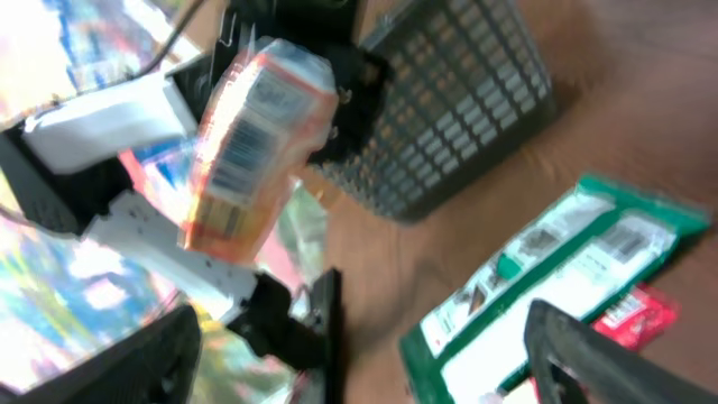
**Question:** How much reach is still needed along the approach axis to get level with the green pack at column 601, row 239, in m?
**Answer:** 0.223

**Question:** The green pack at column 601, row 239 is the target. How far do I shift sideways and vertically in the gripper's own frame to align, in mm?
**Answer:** 230 to the right; 103 down

